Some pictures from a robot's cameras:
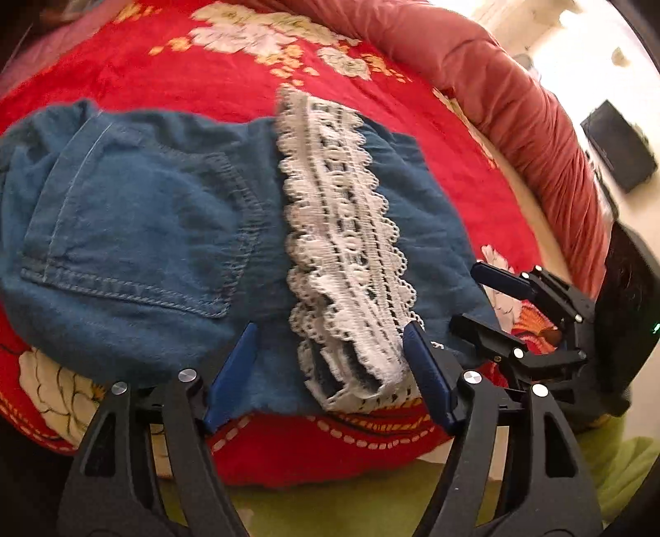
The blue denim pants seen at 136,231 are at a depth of 3.2 in.
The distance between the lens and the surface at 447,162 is 12.4 in.
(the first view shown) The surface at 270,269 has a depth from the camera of 4.6 in.
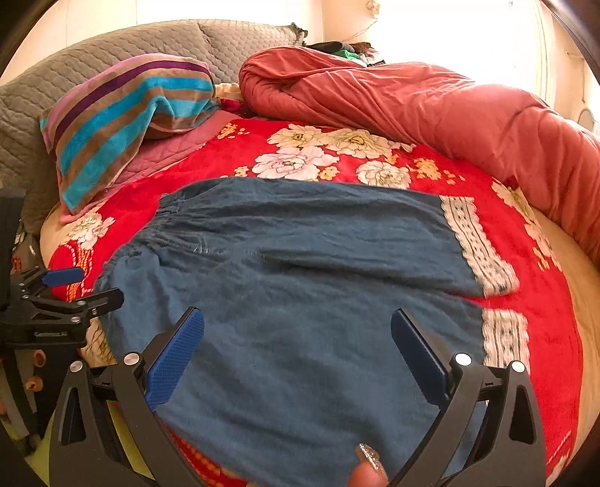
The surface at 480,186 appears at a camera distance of 14.4 in.
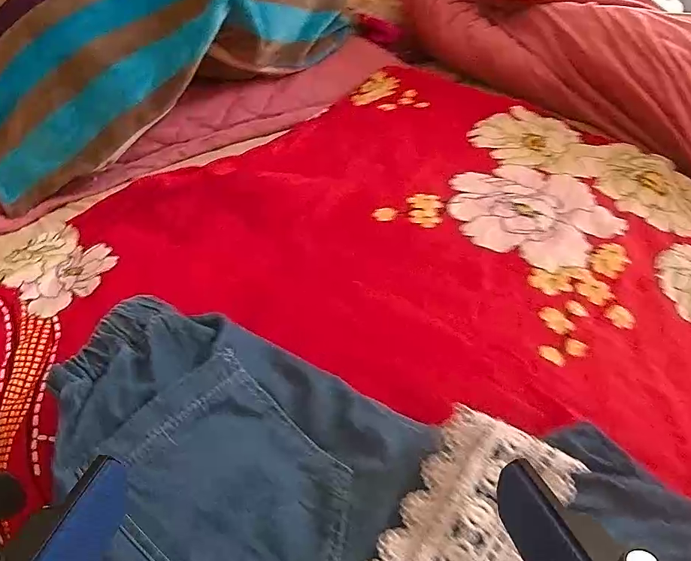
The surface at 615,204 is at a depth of 15.7 in.
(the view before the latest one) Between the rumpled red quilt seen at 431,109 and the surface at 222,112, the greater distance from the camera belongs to the surface at 222,112.
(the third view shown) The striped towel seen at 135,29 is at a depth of 17.0 in.
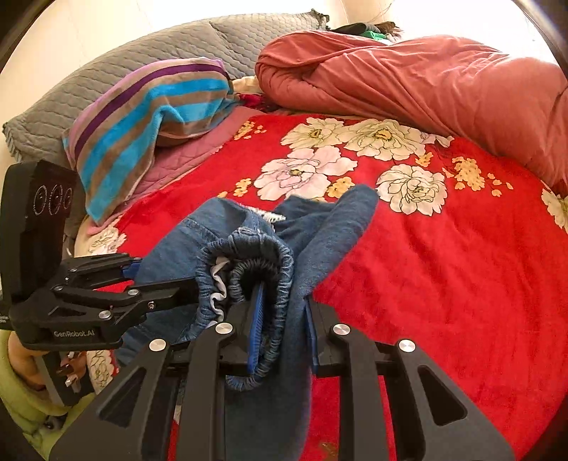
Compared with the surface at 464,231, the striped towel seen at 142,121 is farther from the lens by 9.0 in.
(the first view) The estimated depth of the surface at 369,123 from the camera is 7.6 in.
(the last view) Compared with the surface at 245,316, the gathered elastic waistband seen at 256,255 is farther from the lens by 1.2 in.
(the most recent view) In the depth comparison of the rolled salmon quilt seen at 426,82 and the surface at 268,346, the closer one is the surface at 268,346.
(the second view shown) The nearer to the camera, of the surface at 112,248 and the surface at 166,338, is the surface at 166,338.
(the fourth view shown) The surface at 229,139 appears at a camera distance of 22.6 in.
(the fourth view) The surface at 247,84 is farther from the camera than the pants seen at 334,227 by 24.6 in.
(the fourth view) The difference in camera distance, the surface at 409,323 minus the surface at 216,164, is -12.4 in.
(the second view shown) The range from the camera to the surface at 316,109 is 23.9 in.
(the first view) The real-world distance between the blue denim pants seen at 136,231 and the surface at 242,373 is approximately 2.8 in.
